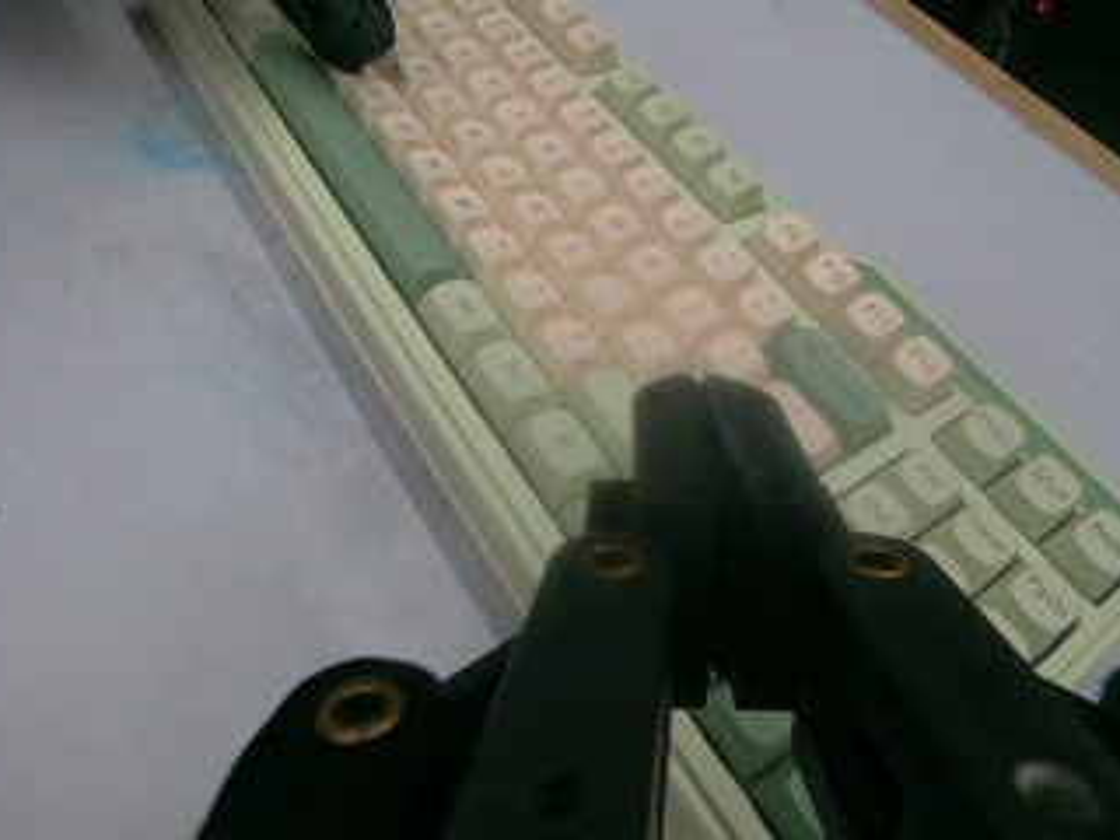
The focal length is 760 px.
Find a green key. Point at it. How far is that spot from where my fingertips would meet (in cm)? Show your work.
Where the fingertips would meet: at (695, 464), depth ≈ 11.2 cm
Green key: at (810, 358), depth ≈ 20.7 cm
Ahead = object depth − fingertip depth = 20.7 − 11.2 = 9.5 cm
Right of the fingertips ≈ 3.9 cm
Down from the fingertips ≈ -2.3 cm
Distance = √(ahead² + right² + down²) = √(9.5² + 3.9² + (-2.3)²) = 10.5 cm
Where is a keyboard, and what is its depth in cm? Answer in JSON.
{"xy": [558, 253], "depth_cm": 21.4}
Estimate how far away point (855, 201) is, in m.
0.330
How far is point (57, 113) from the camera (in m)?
0.240
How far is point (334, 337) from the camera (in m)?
0.214
